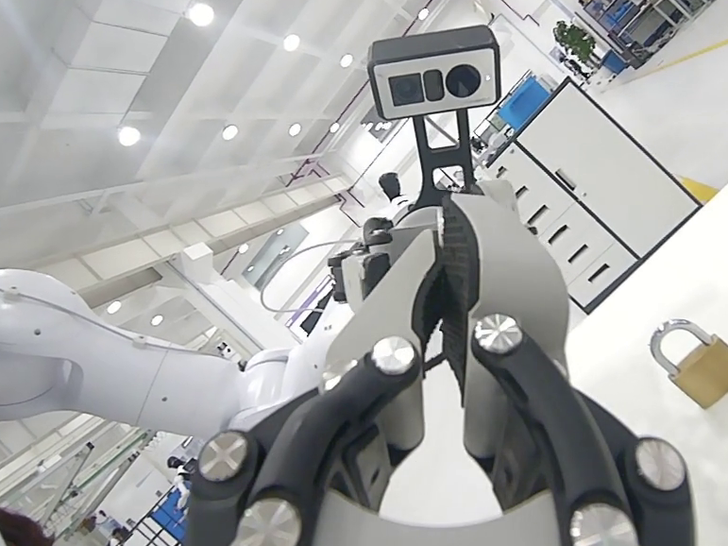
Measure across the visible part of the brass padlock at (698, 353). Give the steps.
True size ~ 4.1 cm
Opposite edges: (674, 382), (714, 336)
Size in pixels = sqrt((714 - 674)**2 + (382 - 336)**2) = 61 px
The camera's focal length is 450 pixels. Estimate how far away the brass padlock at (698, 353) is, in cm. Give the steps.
Depth = focal length * true size / size in pixels = 450 * 4.1 / 61 = 30.2 cm
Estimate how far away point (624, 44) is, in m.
5.422
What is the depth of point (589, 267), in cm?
211.0
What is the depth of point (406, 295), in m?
0.099
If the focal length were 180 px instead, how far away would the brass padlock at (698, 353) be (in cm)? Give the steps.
Depth = focal length * true size / size in pixels = 180 * 4.1 / 61 = 12.1 cm
